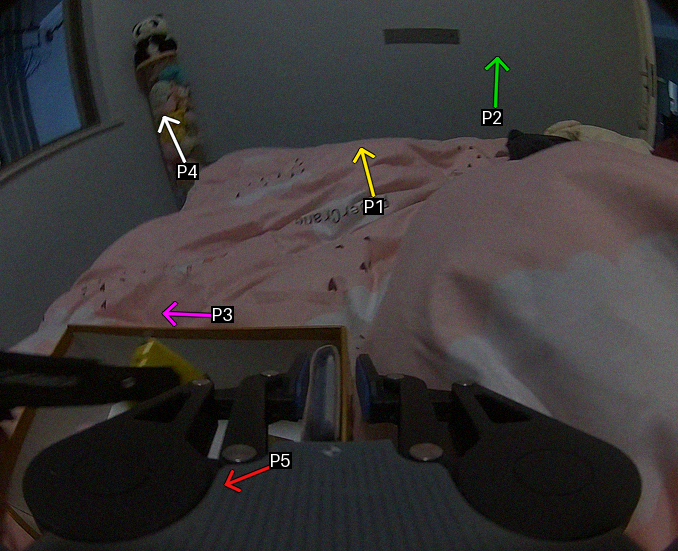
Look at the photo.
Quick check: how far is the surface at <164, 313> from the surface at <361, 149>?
0.515 metres

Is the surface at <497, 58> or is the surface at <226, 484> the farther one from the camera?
the surface at <497, 58>

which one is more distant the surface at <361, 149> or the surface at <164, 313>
the surface at <361, 149>

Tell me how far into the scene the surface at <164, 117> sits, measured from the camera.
1.449 metres

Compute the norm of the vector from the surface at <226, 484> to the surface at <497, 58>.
1.995 metres

